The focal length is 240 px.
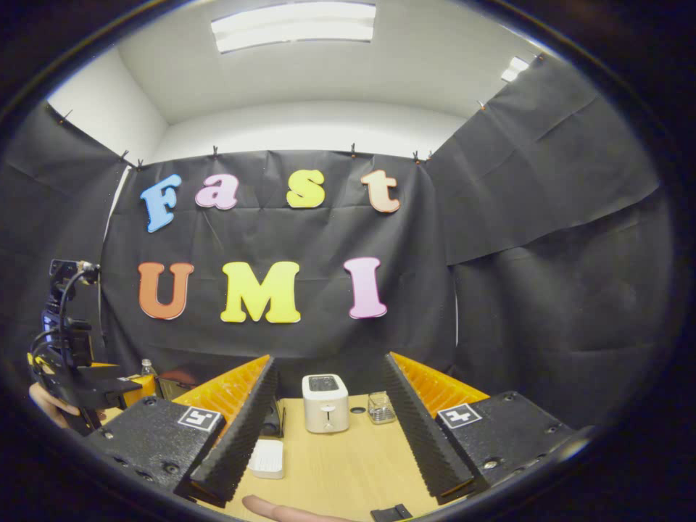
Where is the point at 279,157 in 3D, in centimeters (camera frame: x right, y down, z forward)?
(-37.7, -68.3, 118.8)

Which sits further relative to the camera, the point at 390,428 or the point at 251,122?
the point at 251,122

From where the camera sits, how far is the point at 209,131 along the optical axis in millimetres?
1513

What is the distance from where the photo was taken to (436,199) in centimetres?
127.1

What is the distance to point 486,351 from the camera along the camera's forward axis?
0.827m

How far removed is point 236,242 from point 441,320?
42.32 inches

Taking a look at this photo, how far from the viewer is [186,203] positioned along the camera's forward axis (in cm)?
98.7

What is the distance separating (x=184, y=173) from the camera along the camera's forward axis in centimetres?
101.9

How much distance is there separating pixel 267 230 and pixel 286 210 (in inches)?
6.03

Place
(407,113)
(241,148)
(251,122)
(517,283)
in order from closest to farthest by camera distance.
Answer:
(517,283)
(241,148)
(251,122)
(407,113)

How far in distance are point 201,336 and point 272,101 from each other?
8.041ft

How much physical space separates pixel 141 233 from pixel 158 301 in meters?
0.442

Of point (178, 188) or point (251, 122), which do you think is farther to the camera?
point (251, 122)

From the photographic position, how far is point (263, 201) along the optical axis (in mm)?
1095

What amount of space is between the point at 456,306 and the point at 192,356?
1301 mm

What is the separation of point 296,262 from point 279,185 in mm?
488

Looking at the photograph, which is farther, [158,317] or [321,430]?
[158,317]

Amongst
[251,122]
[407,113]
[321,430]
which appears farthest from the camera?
[407,113]

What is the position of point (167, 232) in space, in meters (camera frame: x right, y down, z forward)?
(-0.911, -0.176, 0.919)

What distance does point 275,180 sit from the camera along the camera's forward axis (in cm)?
114.1

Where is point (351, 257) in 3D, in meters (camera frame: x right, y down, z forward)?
(0.016, -0.021, 1.084)

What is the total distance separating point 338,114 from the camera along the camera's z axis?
1.799 m

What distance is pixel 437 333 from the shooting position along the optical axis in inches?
40.66
